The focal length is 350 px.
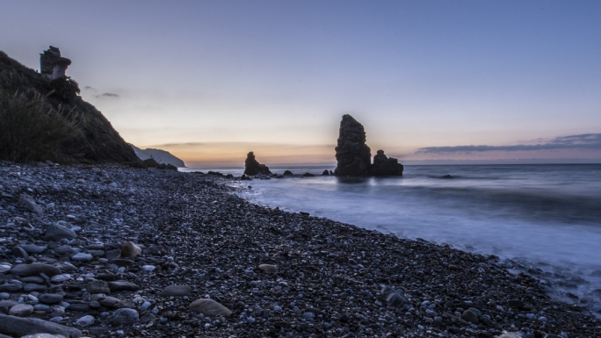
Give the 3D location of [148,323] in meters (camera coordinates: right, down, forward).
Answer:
(-1.36, 1.38, 3.07)

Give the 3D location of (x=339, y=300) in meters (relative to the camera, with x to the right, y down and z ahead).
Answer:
(0.47, 1.59, 4.14)

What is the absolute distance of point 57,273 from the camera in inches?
153

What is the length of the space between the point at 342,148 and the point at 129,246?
5514cm

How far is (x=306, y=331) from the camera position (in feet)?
10.5

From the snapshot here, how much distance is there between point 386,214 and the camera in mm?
14220

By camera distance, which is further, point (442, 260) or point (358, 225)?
point (358, 225)

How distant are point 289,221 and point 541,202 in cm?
1499

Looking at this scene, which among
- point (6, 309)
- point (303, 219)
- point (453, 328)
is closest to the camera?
point (6, 309)

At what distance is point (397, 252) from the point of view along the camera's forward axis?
23.1 feet

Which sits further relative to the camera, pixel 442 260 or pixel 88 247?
pixel 442 260

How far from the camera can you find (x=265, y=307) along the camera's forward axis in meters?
3.68

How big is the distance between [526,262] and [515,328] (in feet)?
12.6

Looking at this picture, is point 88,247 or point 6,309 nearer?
point 6,309

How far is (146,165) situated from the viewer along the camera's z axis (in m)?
33.1

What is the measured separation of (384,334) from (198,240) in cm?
434

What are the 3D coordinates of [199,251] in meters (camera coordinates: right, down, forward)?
(-1.70, 1.40, 5.87)

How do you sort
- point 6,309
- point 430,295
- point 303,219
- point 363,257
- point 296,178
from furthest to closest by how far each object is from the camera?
point 296,178 > point 303,219 > point 363,257 > point 430,295 > point 6,309

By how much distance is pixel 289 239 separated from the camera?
7.73m

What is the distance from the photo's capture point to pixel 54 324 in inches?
106

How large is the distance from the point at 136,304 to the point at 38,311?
0.79 m

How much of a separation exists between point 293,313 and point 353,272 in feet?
7.15

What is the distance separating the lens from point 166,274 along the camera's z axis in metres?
4.50
